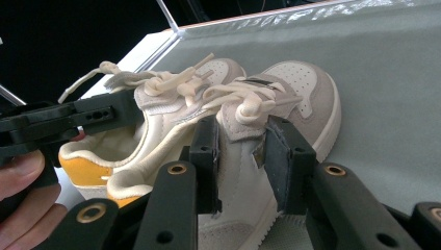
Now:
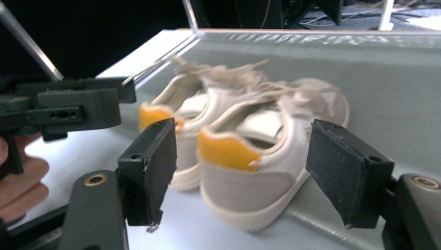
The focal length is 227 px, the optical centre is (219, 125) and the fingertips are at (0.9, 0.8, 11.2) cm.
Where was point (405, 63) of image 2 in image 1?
[415, 26]
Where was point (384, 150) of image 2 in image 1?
[390, 154]
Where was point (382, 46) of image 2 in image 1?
[383, 10]
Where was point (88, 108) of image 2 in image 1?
out of view
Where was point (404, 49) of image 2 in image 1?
[413, 9]
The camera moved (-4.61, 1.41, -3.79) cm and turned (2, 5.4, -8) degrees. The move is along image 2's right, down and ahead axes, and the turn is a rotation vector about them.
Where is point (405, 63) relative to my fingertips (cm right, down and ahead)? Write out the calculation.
Same point in image 1: (415, 26)
Lens distortion: small
With the camera's turn undone = (415, 26) rotated by (-2, -5.4, 8) degrees = (388, 66)
Parallax in x = 388 - 405 = -17 px
Pixels from centre = 388 - 219 = 169 px
Depth = (focal length × move right - pixels from centre × move ahead) / parallax = (227 × (-4.61) - 169 × (-3.79)) / (-17) = (-1046.47 - (-640.51)) / (-17) = -405.96 / (-17) = 23.9 cm
Right of the camera ≈ 19.8 cm
Down from the camera ≈ -6.6 cm
From the fingertips = (right, down, depth) - fingertips = (19.8, -6.6, 23.9) - (0.9, 0.8, 11.2) = (18.9, -7.4, 12.7) cm
Between the fingers? no
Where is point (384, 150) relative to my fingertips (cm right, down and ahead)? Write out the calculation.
Same point in image 1: (390, 154)
Lens distortion: small
With the camera's turn undone = (390, 154) rotated by (-2, -5.4, 8) degrees = (354, 181)
Parallax in y = 181 - 150 = 31 px
Pixels from centre = 181 - 125 = 56 px
Depth = (focal length × move down - pixels from centre × move ahead) / parallax = (227 × 1.41 - 56 × (-3.79)) / 31 = (320.07 - (-212.24)) / 31 = 532.31 / 31 = 17.2 cm
Right of the camera ≈ 12.7 cm
Down from the camera ≈ 1.9 cm
From the fingertips = (right, down, depth) - fingertips = (12.7, 1.9, 17.2) - (0.9, 0.8, 11.2) = (11.8, 1.1, 6.0) cm
Between the fingers? no
